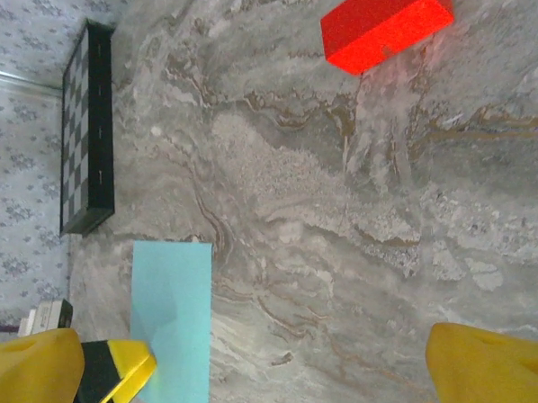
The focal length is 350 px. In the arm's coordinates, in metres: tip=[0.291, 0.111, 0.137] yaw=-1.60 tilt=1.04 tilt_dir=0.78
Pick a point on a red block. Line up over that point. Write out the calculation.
Red block: pixel (385, 31)
Where the gripper would land: (450, 311)
Gap right in the image ≈ -0.002 m
Gap up in the image ≈ 0.140 m
Image right, in the arm's axes = (cos(yaw), sin(yaw)) = (cos(-1.60), sin(-1.60)) = (-0.029, -1.000)
Image up, in the arm's axes = (-sin(yaw), cos(yaw)) = (1.000, -0.029)
Move = gap right × image right + gap up × image up = -0.002 × (-0.029, -1.000) + 0.140 × (1.000, -0.029) = (0.140, -0.002) m
New position = tip + move = (0.291, 0.111) + (0.140, -0.002) = (0.431, 0.109) m
Length of the move = √(0.140² + (-0.002)²) = 0.140 m
Already lined up (within 0.02 m)? 0.140 ≥ 0.02, so no
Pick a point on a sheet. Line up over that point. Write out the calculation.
Sheet: pixel (176, 318)
Where the gripper would land: (450, 311)
Gap right in the image ≈ -0.280 m
Gap up in the image ≈ -0.023 m
Image right, in the arm's axes = (cos(yaw), sin(yaw)) = (cos(-1.60), sin(-1.60)) = (-0.029, -1.000)
Image up, in the arm's axes = (-sin(yaw), cos(yaw)) = (1.000, -0.029)
Move = gap right × image right + gap up × image up = -0.280 × (-0.029, -1.000) + (-0.023) × (1.000, -0.029) = (-0.015, 0.281) m
New position = tip + move = (0.291, 0.111) + (-0.015, 0.281) = (0.276, 0.392) m
Length of the move = √((-0.015)² + 0.281²) = 0.281 m
Already lined up (within 0.02 m)? 0.281 ≥ 0.02, so no
